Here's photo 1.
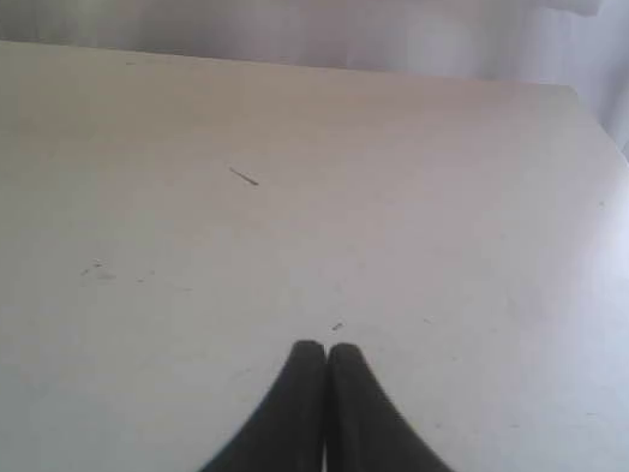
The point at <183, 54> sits 70 cm from the camera.
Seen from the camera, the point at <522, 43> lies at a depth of 65 cm.
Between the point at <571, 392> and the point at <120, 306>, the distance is 25 cm.
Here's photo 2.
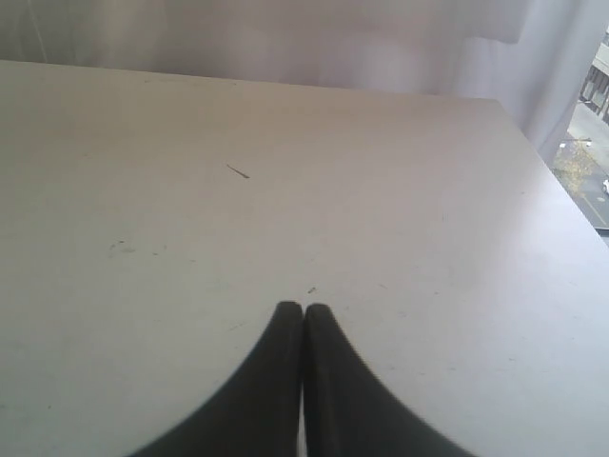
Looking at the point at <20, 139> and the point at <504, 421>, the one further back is the point at <20, 139>.
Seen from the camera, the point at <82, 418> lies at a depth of 26 cm.
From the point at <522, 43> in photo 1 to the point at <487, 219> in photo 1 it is 31 cm.
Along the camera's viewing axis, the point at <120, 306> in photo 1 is 35 cm out.
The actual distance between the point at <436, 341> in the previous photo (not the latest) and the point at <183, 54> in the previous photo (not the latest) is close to 51 cm.
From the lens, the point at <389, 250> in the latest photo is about 38 cm away.
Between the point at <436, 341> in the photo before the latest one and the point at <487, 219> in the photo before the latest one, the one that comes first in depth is the point at <436, 341> in the photo before the latest one.
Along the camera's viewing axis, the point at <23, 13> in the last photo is 67 cm out.
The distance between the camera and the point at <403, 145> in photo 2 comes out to 53 cm.
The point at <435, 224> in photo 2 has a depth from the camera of 41 cm.
